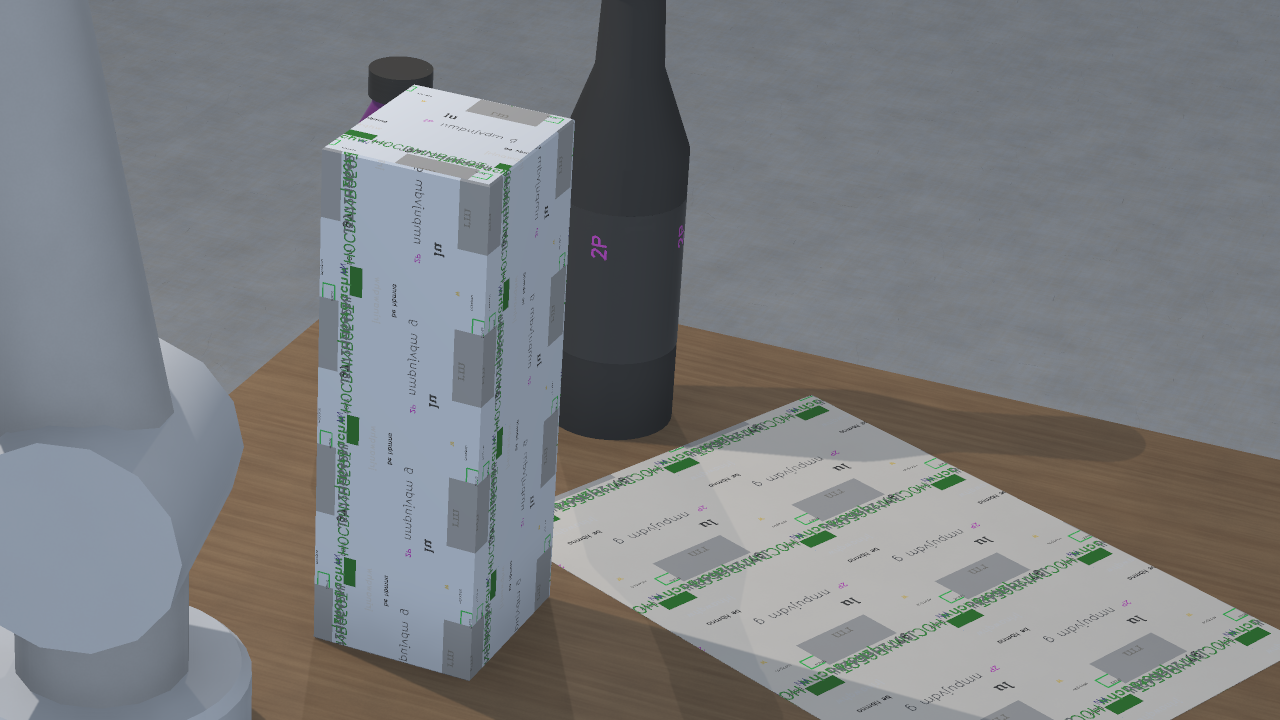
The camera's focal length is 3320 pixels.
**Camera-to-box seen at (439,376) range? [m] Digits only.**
1.31

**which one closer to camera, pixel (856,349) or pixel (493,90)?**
pixel (856,349)

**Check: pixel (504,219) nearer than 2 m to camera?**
Yep.

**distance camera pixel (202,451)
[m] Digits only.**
1.25

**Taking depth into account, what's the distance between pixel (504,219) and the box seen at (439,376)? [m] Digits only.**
0.07

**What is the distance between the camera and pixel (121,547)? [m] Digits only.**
1.21

